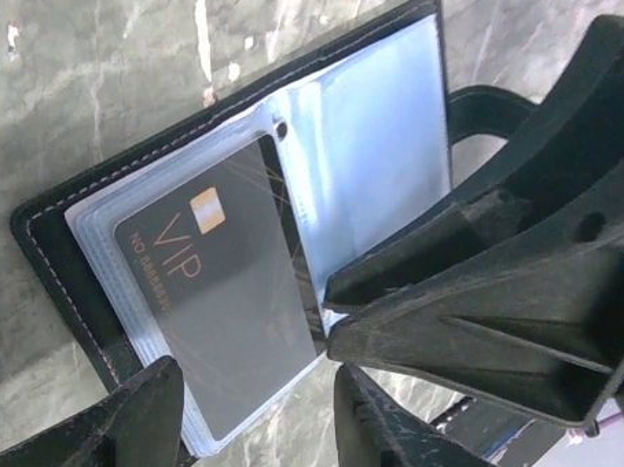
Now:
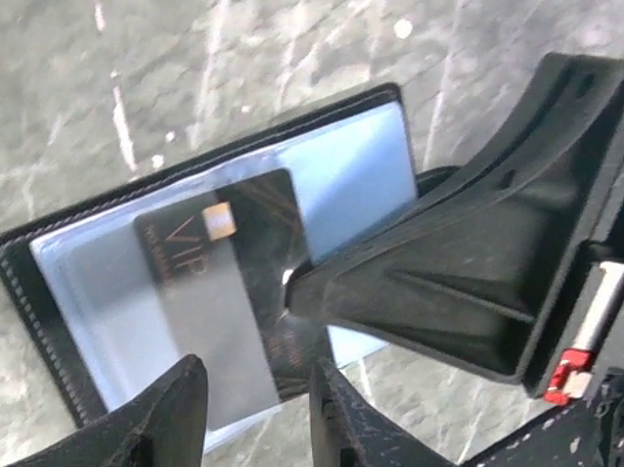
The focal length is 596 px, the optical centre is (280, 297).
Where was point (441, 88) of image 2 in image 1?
[491, 21]
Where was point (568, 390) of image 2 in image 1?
moved
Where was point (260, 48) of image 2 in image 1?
out of view
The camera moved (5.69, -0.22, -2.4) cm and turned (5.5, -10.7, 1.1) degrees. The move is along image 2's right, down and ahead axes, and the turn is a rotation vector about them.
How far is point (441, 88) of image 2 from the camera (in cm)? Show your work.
Match in image 1: (491, 21)
Lens distortion: small
Without the rotation = (491, 21) rotated by (-5.5, 10.7, -1.1) degrees = (609, 62)
Disparity in x = 609 − 441 = 168 px
Pixels from centre = 609 − 280 = 329 px
Depth = (focal length × move right − pixels from centre × move ahead) / disparity = (596 × 5.69 − 329 × (-2.4)) / 168 = (3391.24 − (-789.6)) / 168 = 4180.84 / 168 = 24.9 cm
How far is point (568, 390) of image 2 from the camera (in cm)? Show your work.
Match in image 1: it moved, so can't triangulate
Depth by eye ≈ 18.3 cm
